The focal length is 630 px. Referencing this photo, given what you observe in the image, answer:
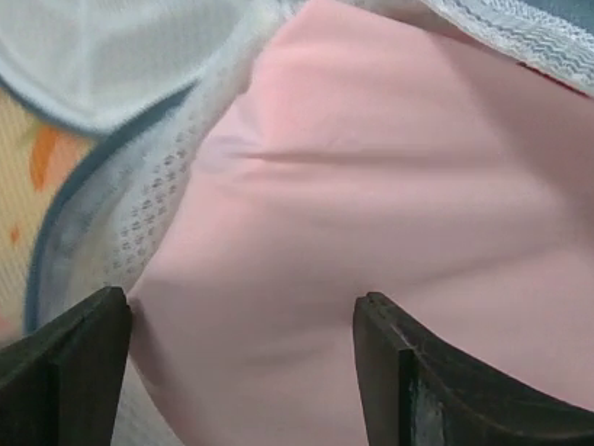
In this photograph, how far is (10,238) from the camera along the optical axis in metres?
0.22

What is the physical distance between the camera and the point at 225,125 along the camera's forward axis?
0.14 m

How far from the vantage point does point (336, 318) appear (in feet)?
0.47

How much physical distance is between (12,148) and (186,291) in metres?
0.12

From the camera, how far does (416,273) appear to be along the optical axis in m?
0.14

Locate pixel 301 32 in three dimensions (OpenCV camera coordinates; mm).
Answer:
(1, -43, 142)

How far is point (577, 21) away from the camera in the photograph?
0.11 metres

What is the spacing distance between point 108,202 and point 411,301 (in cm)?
7.6

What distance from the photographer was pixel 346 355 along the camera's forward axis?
146mm

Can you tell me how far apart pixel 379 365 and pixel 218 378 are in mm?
48

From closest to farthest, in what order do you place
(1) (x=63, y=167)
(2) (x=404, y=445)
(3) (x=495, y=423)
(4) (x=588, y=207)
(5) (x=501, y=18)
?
(3) (x=495, y=423), (2) (x=404, y=445), (5) (x=501, y=18), (4) (x=588, y=207), (1) (x=63, y=167)

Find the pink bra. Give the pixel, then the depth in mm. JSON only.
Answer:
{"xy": [452, 172], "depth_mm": 139}

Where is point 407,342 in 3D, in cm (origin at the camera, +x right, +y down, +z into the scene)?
(1.8, 2.0, 10.5)

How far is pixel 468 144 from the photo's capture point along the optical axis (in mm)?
139

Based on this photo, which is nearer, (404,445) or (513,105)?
(404,445)

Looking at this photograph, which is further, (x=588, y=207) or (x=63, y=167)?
(x=63, y=167)

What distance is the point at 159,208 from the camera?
0.482ft

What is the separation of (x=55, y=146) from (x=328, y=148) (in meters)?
0.11
